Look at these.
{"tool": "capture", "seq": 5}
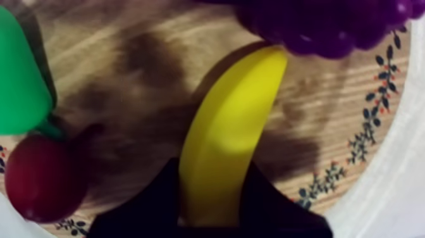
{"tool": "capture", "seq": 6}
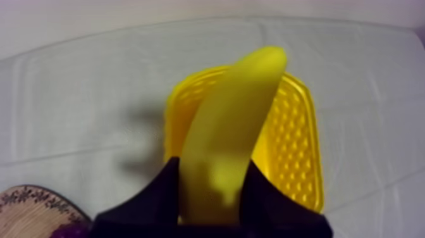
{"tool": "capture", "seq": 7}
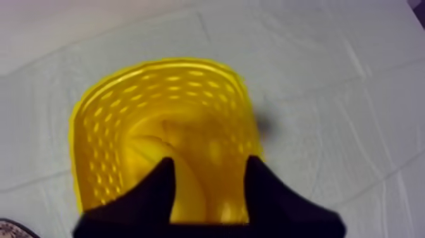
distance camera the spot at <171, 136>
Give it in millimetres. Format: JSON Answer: {"estimate_mm": 316}
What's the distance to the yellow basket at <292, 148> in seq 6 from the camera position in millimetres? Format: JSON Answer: {"estimate_mm": 330}
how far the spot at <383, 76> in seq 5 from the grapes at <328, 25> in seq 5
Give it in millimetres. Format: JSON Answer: {"estimate_mm": 75}
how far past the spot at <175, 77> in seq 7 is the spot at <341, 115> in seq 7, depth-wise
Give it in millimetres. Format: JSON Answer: {"estimate_mm": 92}
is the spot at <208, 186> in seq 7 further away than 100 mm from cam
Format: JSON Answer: {"estimate": true}
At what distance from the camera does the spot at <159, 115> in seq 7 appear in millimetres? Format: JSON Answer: {"estimate_mm": 319}
